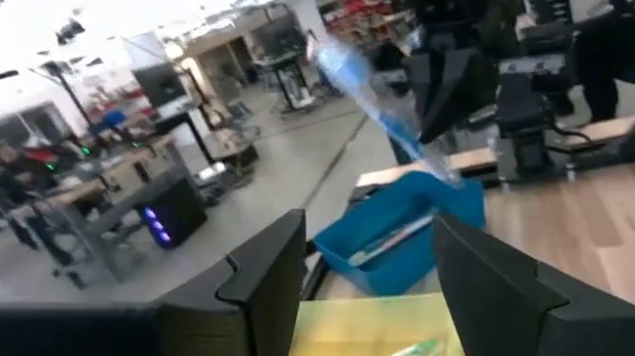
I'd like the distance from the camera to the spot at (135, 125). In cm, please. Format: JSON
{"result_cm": 385.8}
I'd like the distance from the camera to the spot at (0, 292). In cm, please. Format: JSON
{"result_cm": 391.6}
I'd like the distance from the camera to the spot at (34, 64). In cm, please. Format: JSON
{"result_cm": 395.4}
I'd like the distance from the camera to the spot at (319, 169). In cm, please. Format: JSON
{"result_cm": 376.8}
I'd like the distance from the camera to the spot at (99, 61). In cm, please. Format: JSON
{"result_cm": 432.6}
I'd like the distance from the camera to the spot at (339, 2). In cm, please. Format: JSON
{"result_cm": 530.5}
